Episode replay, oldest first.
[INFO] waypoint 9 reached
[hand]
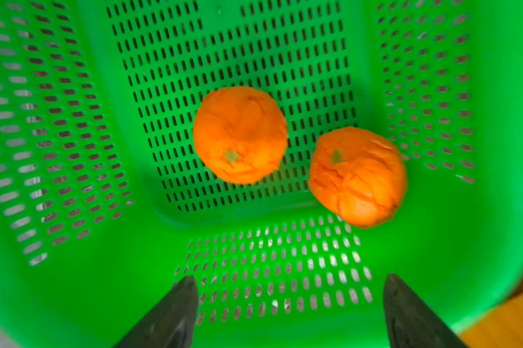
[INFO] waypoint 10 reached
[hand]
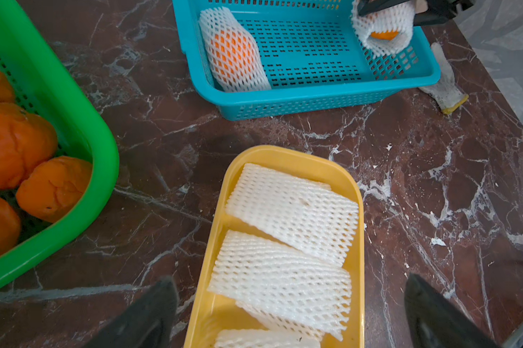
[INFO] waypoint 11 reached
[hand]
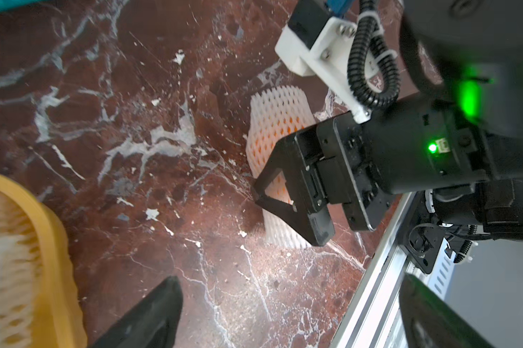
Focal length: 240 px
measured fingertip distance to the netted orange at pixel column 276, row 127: 13.4 cm.
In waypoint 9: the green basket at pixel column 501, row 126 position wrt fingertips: Right 8.3 cm, up 5.5 cm and forward 2.5 cm.
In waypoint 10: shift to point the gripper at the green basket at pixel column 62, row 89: Left 19.1 cm and up 4.3 cm.
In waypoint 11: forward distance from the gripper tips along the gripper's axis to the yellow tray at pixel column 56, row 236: 3.5 cm.
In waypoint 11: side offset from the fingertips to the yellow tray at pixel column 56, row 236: Left 12.8 cm.
